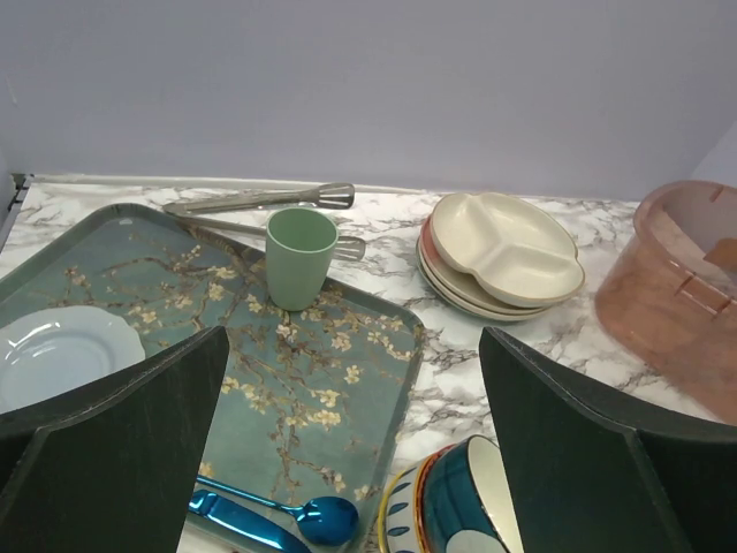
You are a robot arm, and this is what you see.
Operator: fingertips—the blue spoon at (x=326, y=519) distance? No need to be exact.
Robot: 29 cm.
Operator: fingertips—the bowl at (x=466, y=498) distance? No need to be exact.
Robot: 20 cm.
